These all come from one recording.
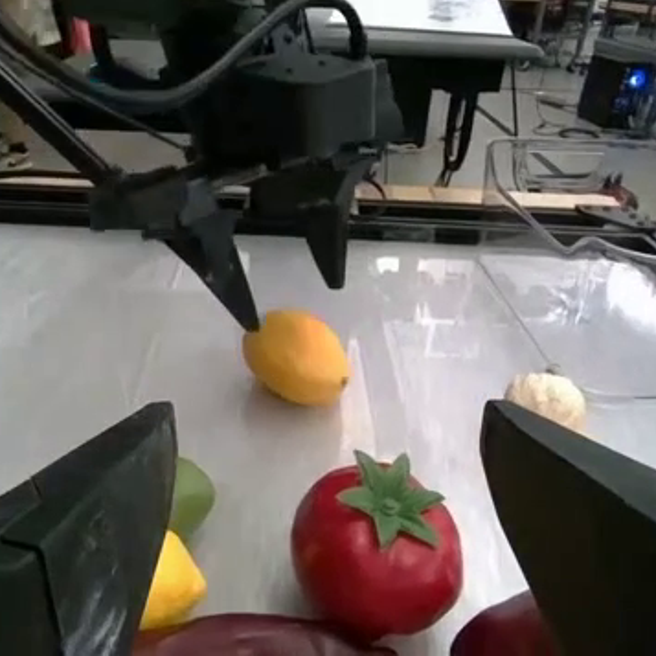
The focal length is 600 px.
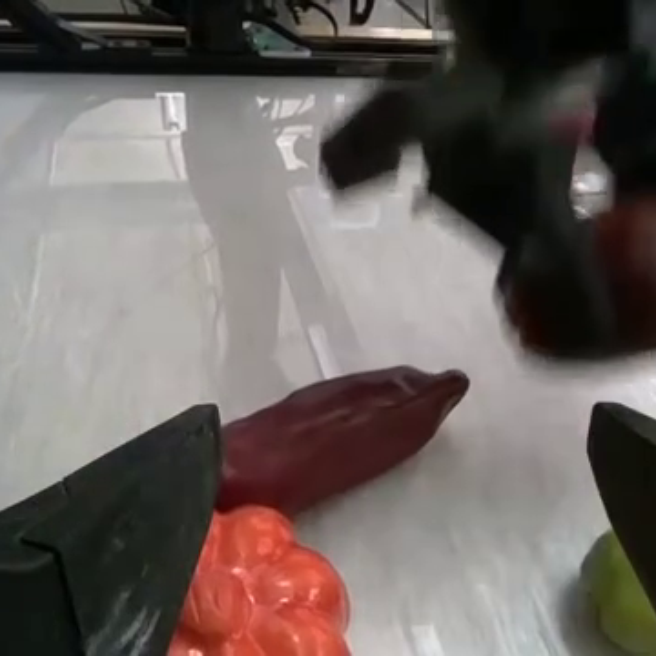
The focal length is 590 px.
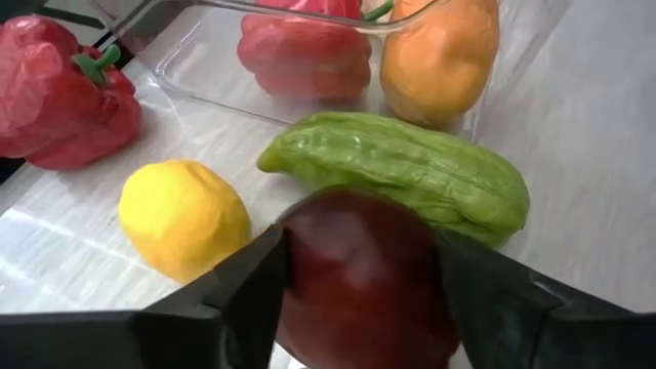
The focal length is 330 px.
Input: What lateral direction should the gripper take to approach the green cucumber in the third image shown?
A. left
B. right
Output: B.
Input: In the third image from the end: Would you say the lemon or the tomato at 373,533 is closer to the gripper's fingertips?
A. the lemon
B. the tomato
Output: B.
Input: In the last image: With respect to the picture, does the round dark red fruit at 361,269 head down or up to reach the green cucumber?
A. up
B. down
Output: A.
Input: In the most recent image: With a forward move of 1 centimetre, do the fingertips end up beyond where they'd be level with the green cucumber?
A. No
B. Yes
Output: A.
